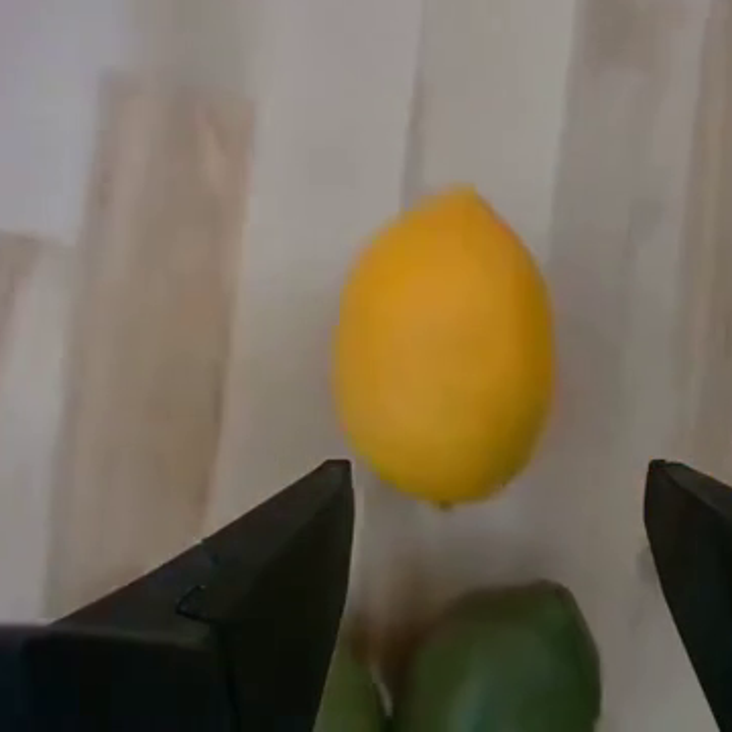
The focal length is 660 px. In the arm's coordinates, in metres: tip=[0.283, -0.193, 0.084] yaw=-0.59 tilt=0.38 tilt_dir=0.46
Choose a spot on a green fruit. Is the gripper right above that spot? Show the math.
Green fruit: at (497, 651)
Going straight down, the gripper lands at: (455, 454)
Error right in the picture ≈ 0.013 m
Error up in the picture ≈ -0.052 m
Picture right, in the arm's axes = (cos(yaw), sin(yaw)) = (cos(-0.59), sin(-0.59)) = (0.831, -0.556)
Picture up, in the arm's axes = (-sin(yaw), cos(yaw)) = (0.556, 0.831)
Move = error right × picture right + error up × picture up = 0.013 × (0.831, -0.556) + (-0.052) × (0.556, 0.831) = (-0.018, -0.050) m
Goal = tip + move = (0.283, -0.193) + (-0.018, -0.050) = (0.265, -0.243) m
Length of the move = √((-0.018)² + (-0.050)²) = 0.053 m
Lined up (within 0.02 m)? 0.053 ≥ 0.02, so no
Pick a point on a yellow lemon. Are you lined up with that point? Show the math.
Yellow lemon: at (446, 348)
Going straight down, the gripper lands at: (455, 454)
Error right in the picture ≈ -0.003 m
Error up in the picture ≈ 0.024 m
Picture right, in the arm's axes = (cos(yaw), sin(yaw)) = (cos(-0.59), sin(-0.59)) = (0.831, -0.556)
Picture up, in the arm's axes = (-sin(yaw), cos(yaw)) = (0.556, 0.831)
Move = error right × picture right + error up × picture up = -0.003 × (0.831, -0.556) + 0.024 × (0.556, 0.831) = (0.011, 0.022) m
Goal = tip + move = (0.283, -0.193) + (0.011, 0.022) = (0.294, -0.171) m
Length of the move = √(0.011² + 0.022²) = 0.025 m
Lined up (within 0.02 m)? 0.025 ≥ 0.02, so no
